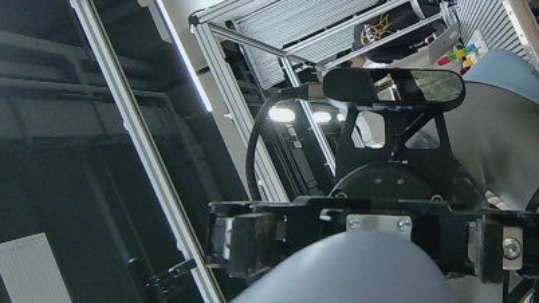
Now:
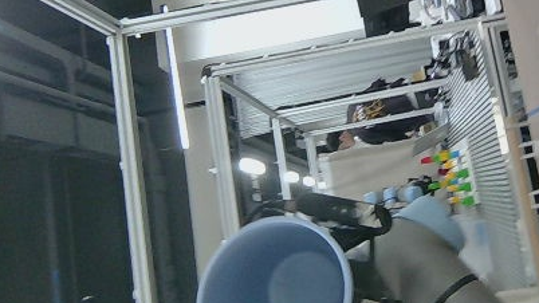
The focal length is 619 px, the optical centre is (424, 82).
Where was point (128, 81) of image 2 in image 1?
[105, 41]
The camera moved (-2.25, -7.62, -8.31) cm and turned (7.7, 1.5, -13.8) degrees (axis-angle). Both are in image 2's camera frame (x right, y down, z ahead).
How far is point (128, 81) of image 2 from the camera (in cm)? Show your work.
Match in image 1: (105, 41)
Lens distortion: small
With the camera's turn undone = (105, 41) rotated by (-7.7, -1.5, 13.8) degrees = (96, 46)
Shift in y = 46 − 81 = -35 px
Pixels from centre = 46 − 82 = -36 px
Depth = (focal length × move down − pixels from centre × move ahead) / shift = (619 × (-7.62) − (-36) × (-8.31)) / (-35) = (-4716.78 − 299.16) / (-35) = -5015.94 / (-35) = 143.3 cm
